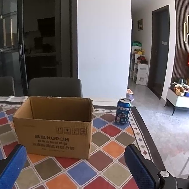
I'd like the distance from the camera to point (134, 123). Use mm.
Roughly 603 mm.
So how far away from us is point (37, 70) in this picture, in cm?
It's about 301.0 cm away.
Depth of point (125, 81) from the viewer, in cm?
Its depth is about 159.3 cm.
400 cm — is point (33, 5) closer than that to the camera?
yes
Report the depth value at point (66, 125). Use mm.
It's 336 mm away.
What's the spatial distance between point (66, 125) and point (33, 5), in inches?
Close to 123.0 in.
